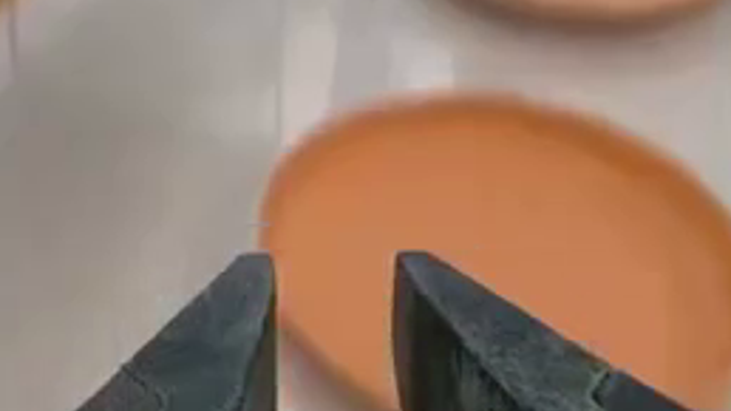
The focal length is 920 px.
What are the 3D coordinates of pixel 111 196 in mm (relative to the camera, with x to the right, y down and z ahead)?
(-109, -4, 384)

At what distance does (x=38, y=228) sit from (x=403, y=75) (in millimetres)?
204

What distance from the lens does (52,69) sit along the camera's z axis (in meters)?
0.458

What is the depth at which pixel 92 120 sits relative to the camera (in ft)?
1.403

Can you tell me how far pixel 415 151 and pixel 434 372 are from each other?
0.335m

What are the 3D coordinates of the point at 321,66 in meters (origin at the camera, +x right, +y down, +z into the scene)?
(-0.024, -0.073, 0.478)

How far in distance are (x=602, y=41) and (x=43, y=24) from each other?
1.022ft

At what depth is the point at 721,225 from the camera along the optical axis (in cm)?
37.9

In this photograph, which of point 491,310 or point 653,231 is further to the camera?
point 653,231

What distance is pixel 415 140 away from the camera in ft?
1.399

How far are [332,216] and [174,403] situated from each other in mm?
313

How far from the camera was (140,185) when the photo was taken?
1.288ft

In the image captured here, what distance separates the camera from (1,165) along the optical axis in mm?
395

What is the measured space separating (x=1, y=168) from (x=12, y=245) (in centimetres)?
5.3

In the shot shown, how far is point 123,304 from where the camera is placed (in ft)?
1.111

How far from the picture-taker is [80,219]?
1.224 ft

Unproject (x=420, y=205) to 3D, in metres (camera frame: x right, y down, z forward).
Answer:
(0.022, -0.001, 0.394)

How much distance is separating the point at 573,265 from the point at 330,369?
117mm

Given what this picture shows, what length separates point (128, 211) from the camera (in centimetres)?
37.9
